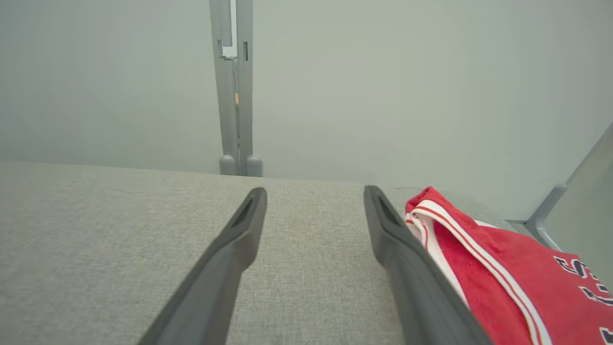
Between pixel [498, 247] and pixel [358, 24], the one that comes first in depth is pixel [498, 247].
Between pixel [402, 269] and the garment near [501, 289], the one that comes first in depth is pixel [402, 269].
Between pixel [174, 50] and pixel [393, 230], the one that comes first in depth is pixel [393, 230].
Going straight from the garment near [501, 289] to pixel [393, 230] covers 15.9 cm.
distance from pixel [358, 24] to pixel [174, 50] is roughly 37.5 cm
